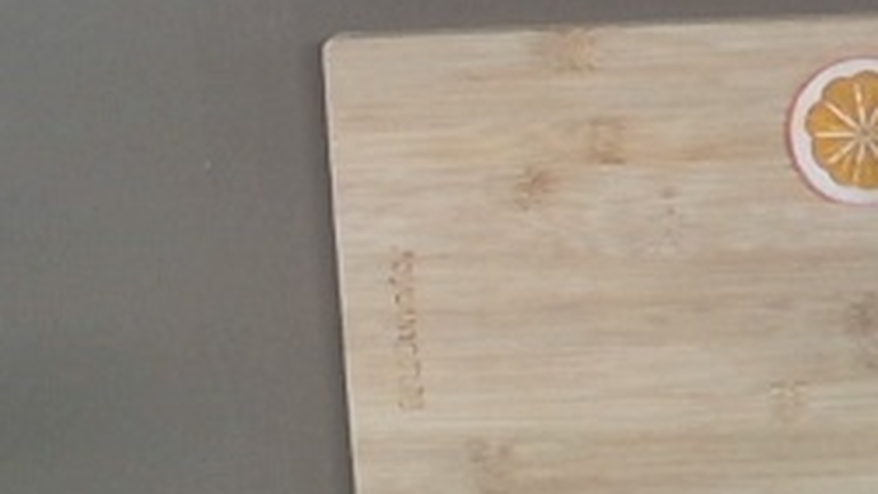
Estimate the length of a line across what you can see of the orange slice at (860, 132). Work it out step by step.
True span ≈ 5.5 cm
Edge pixels: (860, 61), (860, 201)
Span in pixels = 201 - 61 = 140 px
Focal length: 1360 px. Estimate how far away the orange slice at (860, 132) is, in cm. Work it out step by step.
Distance from the camera = focal length * true span / span in pixels = 1360 * 5.5 / 140 = 53.4 cm
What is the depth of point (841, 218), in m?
0.54
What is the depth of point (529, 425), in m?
0.56
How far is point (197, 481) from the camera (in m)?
0.58
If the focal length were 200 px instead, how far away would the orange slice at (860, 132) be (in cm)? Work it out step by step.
Distance from the camera = focal length * true span / span in pixels = 200 * 5.5 / 140 = 7.9 cm
